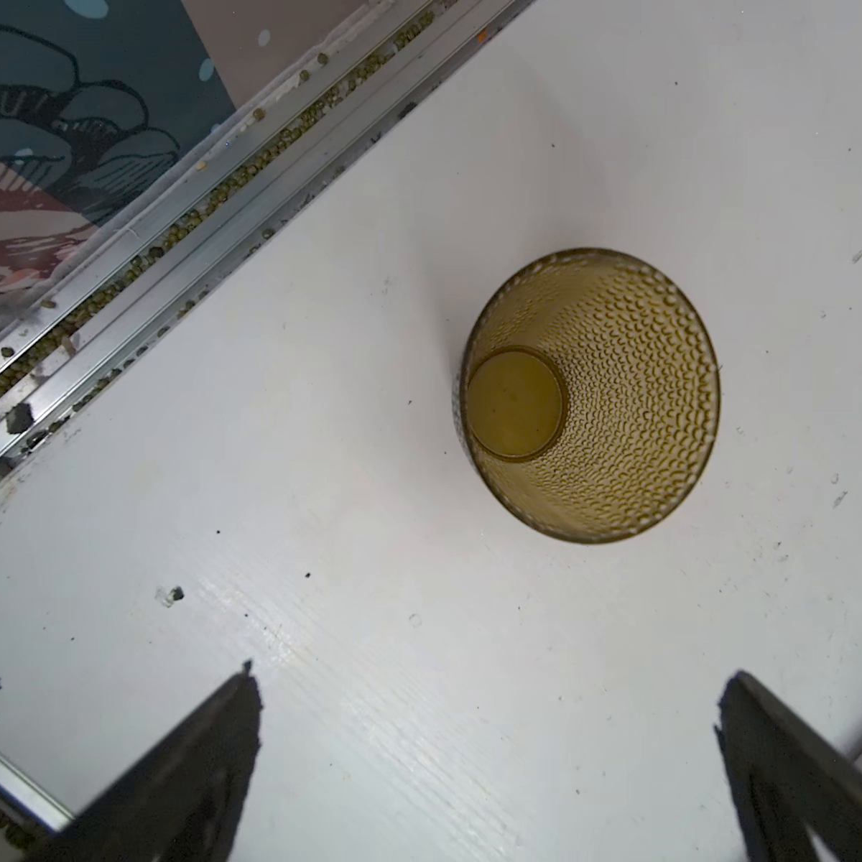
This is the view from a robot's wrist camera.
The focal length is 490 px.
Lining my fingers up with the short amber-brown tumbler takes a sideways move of 4.6 cm right.
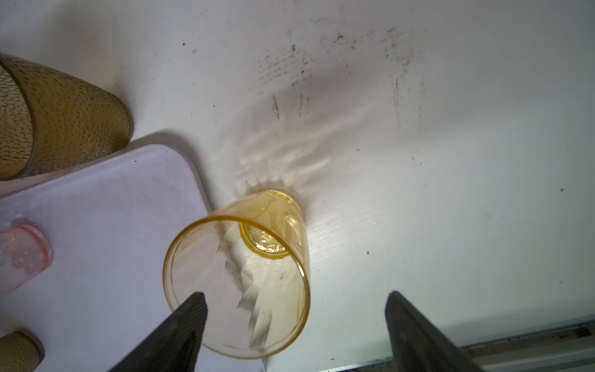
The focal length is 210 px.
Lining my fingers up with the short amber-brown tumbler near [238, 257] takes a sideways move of 5.5 cm left.
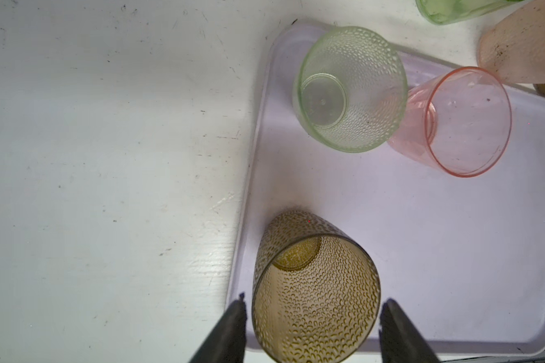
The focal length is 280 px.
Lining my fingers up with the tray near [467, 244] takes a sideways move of 17.1 cm right.
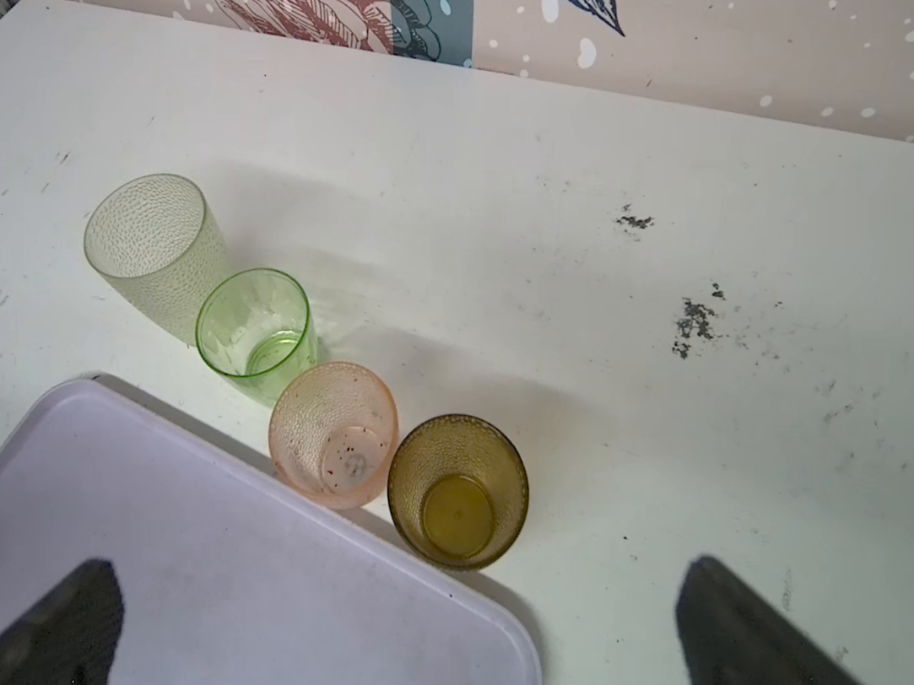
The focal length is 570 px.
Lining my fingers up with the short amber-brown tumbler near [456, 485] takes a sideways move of 3.9 cm right.
